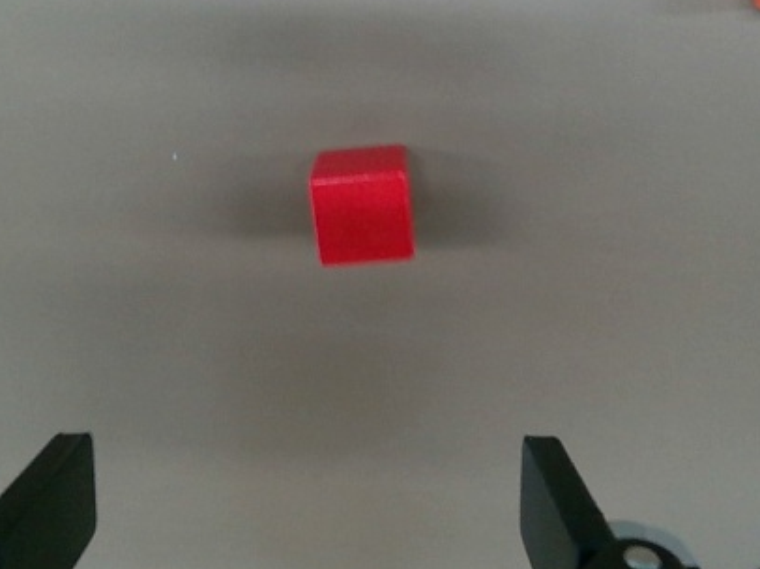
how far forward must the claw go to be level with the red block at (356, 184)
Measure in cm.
20.2 cm
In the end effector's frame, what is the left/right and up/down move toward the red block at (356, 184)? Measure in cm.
1.0 cm right, 4.2 cm up
